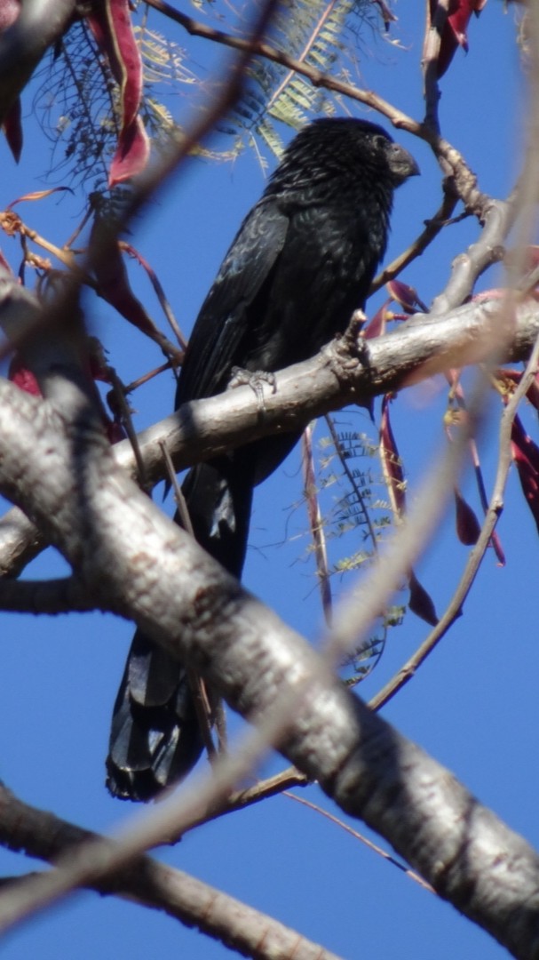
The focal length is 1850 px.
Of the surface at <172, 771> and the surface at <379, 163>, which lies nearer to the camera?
The surface at <172, 771>.

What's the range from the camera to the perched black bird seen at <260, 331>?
Around 803 mm.

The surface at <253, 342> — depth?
Around 803 mm.

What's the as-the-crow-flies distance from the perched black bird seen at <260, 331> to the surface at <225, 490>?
Around 74 mm.

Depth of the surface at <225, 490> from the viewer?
Around 780 mm.

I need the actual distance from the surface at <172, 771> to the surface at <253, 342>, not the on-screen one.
Around 242 mm.

